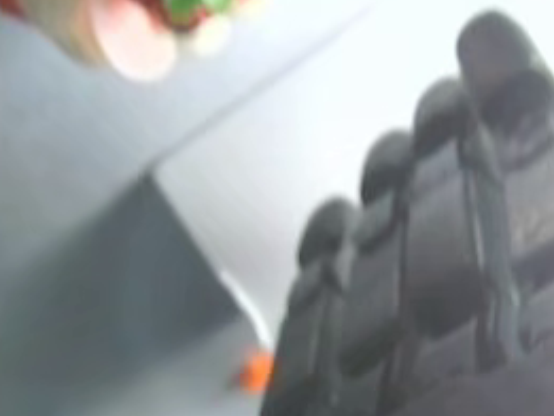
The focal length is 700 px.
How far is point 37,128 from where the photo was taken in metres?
0.213

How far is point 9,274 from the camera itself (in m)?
0.259

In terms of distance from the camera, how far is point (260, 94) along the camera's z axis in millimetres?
253

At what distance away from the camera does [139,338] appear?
0.356 metres

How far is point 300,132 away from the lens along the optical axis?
243 mm

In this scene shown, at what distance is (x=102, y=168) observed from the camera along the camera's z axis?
0.243 m

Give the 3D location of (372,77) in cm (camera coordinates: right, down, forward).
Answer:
(3.3, -4.4, 24.4)

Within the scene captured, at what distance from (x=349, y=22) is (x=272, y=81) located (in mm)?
34

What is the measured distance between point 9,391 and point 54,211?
4.95 inches

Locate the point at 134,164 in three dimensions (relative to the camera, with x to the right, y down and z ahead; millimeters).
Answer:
(-49, -14, 250)

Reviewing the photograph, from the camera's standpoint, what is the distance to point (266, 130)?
24.7 centimetres

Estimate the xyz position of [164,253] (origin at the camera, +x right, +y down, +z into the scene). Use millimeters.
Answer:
(-49, 20, 308)

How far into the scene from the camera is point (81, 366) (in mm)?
347

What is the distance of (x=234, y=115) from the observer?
253 mm
